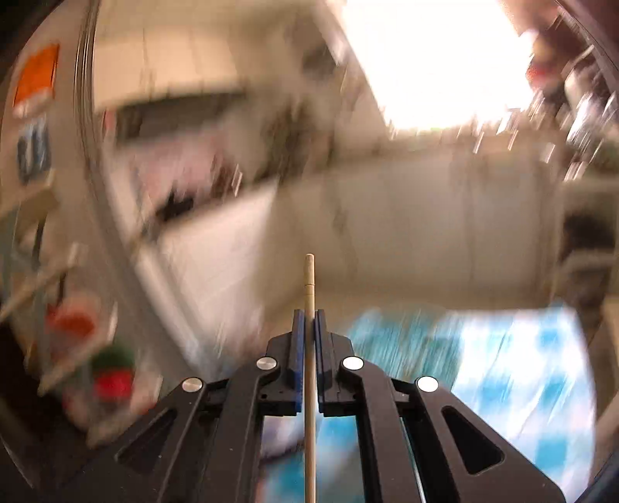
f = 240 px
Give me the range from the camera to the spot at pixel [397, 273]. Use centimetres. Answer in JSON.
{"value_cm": 135.6}
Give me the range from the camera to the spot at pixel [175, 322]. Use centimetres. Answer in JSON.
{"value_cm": 102.4}
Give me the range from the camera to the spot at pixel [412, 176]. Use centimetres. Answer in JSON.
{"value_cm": 103.9}
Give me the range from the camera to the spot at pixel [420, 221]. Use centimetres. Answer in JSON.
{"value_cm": 112.4}
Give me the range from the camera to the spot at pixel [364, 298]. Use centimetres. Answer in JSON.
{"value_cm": 140.0}
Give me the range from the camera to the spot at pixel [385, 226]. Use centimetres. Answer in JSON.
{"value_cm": 126.5}
